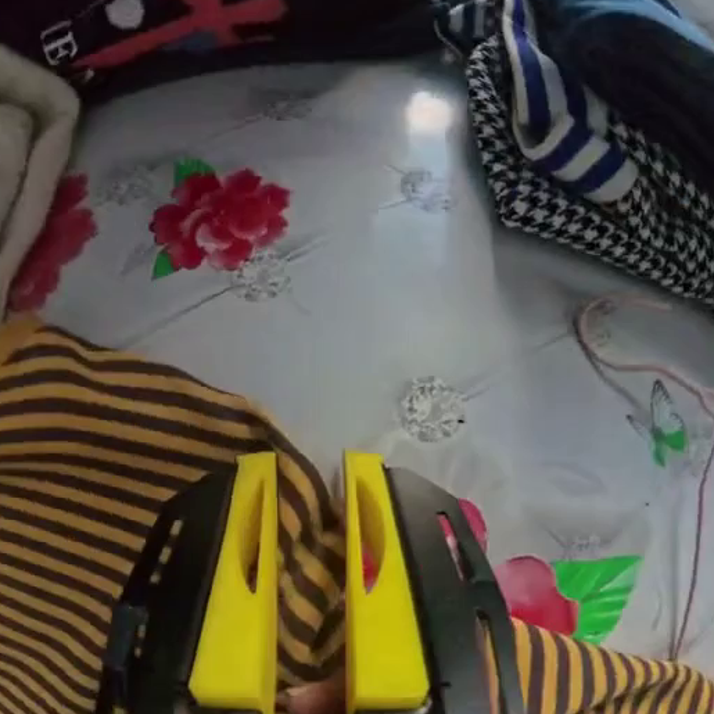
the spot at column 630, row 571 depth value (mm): 184
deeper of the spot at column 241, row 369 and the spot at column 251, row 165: spot at column 251, row 165
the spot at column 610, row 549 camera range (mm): 188
